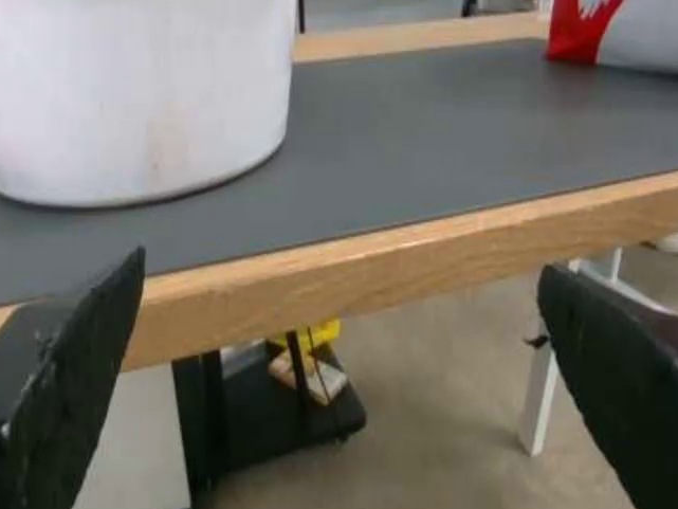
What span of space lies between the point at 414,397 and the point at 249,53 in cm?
120.6

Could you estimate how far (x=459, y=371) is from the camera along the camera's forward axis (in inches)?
58.76

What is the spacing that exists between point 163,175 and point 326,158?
108 millimetres

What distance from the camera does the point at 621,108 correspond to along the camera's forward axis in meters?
0.41

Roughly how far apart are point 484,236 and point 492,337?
1440mm

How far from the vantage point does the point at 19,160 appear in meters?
0.26

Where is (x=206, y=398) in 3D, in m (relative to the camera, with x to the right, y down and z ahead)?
(-0.331, 0.269, 1.251)

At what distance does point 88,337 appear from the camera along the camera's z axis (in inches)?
3.88

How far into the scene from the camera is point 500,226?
0.27 meters

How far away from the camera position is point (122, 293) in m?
0.11

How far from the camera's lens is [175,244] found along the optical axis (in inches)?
9.61

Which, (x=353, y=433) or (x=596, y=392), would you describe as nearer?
(x=596, y=392)

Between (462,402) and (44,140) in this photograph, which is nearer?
(44,140)

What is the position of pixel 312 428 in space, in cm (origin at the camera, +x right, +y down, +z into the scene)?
(-6.6, 31.6, 123.6)

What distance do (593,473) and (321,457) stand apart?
626 millimetres

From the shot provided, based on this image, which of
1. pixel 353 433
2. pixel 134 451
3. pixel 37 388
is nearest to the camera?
pixel 37 388

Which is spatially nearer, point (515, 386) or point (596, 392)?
point (596, 392)

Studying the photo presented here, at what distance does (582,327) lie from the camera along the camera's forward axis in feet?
0.37

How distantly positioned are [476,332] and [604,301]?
1.60m

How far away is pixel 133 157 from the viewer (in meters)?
0.26

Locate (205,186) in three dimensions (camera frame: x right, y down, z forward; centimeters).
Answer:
(-7.7, -2.9, 29.1)

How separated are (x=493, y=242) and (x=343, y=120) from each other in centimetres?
17.5

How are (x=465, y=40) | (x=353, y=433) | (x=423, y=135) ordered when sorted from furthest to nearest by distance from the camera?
1. (x=353, y=433)
2. (x=465, y=40)
3. (x=423, y=135)
